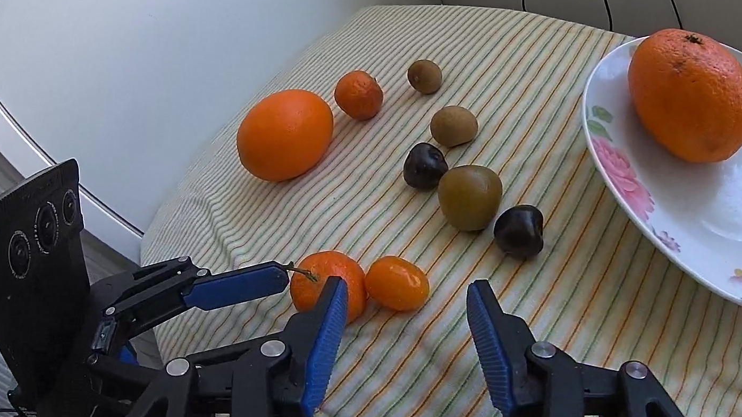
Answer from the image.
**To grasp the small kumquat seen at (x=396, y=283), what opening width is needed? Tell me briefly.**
Roughly 2.9 cm.

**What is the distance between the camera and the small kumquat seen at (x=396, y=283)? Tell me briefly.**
Around 13.7 cm.

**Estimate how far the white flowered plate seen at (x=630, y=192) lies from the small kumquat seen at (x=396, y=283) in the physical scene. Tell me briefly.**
approx 10.6 cm

